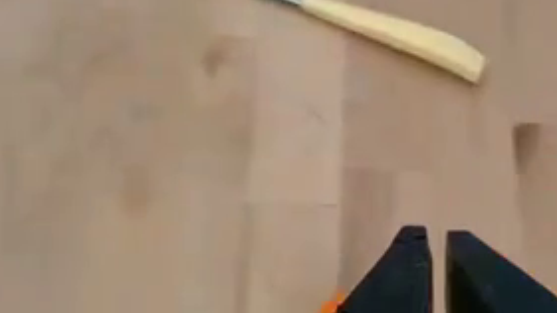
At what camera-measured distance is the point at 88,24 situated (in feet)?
1.21

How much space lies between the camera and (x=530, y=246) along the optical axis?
0.31m

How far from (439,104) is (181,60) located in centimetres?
14.3

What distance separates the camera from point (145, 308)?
30.5 centimetres

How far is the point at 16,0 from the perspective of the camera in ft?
1.23

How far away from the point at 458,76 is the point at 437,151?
0.05 m

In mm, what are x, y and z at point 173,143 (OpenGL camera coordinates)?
(-52, 7, -339)

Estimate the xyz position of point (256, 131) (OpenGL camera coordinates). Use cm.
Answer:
(-1.0, 1.3, -34.1)

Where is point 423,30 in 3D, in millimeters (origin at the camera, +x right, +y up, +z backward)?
(81, 70, -348)

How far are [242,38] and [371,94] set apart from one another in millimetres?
79

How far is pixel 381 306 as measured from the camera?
7.6 centimetres

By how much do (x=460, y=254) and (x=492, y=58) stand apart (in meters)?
0.29

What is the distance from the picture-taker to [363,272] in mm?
309

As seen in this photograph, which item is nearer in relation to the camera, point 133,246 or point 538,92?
point 133,246

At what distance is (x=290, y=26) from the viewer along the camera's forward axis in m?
0.37

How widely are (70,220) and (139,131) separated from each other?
55 millimetres

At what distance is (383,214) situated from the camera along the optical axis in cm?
32.0

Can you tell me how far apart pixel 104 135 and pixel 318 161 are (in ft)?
0.36

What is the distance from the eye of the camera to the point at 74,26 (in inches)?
14.51

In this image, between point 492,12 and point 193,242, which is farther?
point 492,12

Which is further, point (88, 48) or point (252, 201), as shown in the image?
point (88, 48)
